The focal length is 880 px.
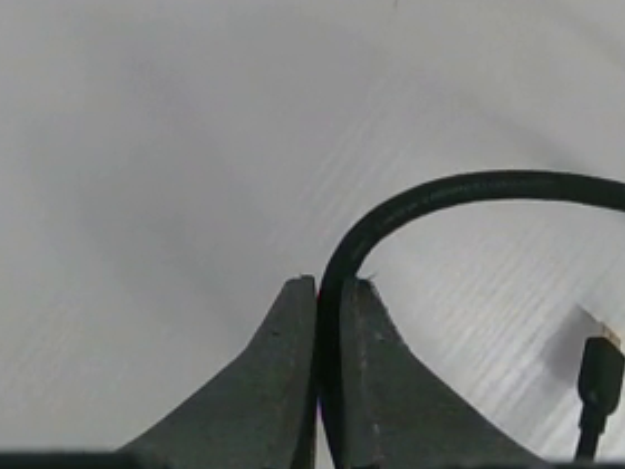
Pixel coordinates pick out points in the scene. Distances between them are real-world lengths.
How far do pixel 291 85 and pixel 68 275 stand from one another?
96 mm

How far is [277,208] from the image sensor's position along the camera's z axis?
0.935 feet

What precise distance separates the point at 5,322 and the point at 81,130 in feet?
0.222

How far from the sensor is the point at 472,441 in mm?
82

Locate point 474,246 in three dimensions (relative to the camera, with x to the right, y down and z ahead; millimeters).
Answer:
(52, 4, 282)

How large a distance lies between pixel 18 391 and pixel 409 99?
0.523 feet

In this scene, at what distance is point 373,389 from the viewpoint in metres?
0.095

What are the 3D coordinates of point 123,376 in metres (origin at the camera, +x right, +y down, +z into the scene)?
(-0.061, 0.046, 0.290)

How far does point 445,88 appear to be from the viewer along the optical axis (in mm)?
281

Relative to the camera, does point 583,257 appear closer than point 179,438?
No

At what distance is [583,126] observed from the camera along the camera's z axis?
280 millimetres

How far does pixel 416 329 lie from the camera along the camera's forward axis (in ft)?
0.934

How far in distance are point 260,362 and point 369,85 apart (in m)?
0.190

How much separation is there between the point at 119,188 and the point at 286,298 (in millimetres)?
166

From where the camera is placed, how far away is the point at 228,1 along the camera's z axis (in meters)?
0.283

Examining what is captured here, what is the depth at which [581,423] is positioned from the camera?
0.923 feet

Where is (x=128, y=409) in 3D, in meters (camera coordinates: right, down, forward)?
(-0.060, 0.057, 0.290)

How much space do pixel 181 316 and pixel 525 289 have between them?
112 mm

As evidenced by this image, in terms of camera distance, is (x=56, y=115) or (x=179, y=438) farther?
(x=56, y=115)

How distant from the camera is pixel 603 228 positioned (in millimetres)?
280
